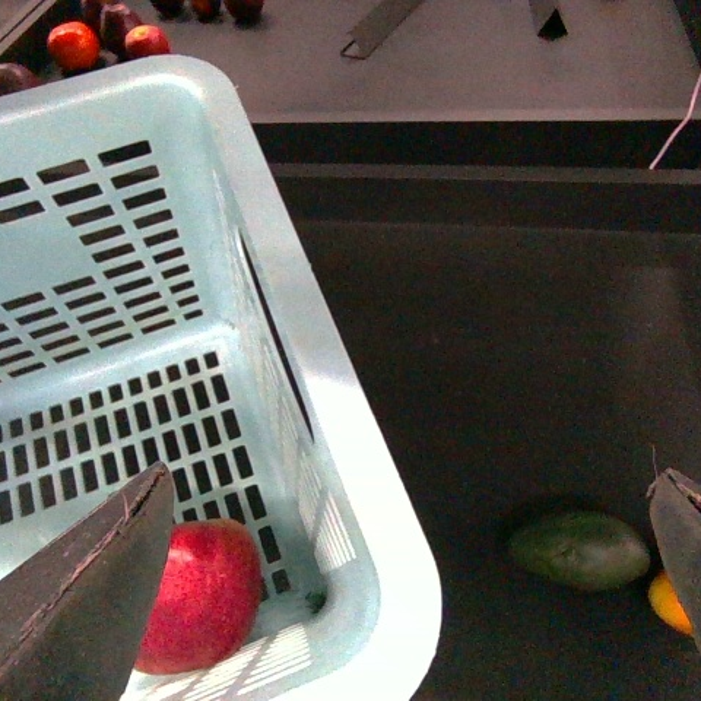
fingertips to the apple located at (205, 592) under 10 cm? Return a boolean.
False
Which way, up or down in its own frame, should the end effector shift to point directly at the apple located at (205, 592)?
Shift down.
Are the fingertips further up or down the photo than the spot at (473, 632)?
The fingertips are further up in the photo.
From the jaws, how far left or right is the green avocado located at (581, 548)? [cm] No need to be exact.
That's 15 cm right.
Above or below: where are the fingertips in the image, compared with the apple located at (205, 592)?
The fingertips appear above the apple located at (205, 592) in the image.
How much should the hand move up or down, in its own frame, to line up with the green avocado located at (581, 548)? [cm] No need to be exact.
Go 27 cm down.
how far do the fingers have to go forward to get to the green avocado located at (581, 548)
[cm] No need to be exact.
Roughly 22 cm.
